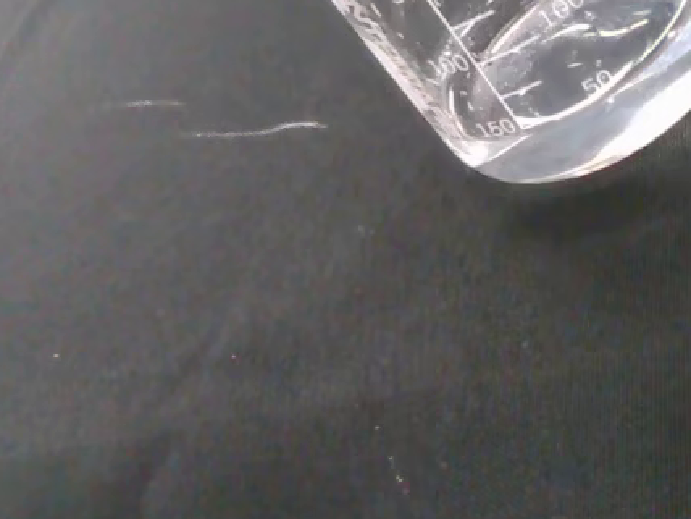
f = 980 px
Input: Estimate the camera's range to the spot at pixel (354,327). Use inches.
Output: 8.2 in.
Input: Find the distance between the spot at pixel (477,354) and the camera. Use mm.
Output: 183 mm.
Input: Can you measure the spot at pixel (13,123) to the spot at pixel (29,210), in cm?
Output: 8.2 cm.
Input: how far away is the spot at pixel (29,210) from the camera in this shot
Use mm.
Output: 351 mm.
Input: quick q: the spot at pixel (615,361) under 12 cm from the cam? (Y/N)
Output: N.
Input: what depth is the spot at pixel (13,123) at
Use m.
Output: 0.417 m.
